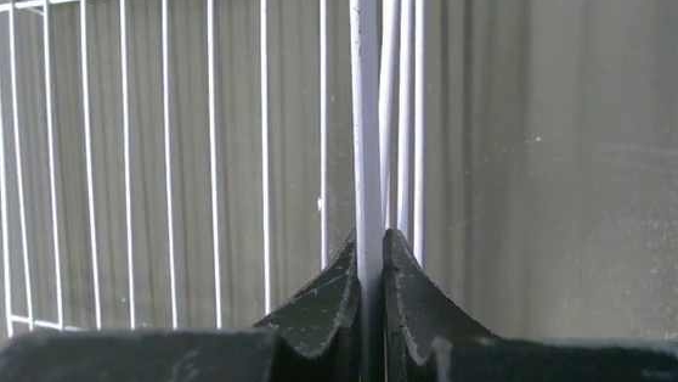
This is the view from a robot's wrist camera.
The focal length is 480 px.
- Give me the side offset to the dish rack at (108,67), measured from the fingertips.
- Approximately 16.2 centimetres to the left.
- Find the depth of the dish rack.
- Around 28.1 centimetres.
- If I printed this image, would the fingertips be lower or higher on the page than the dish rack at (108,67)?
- In the image, the fingertips appear lower than the dish rack at (108,67).
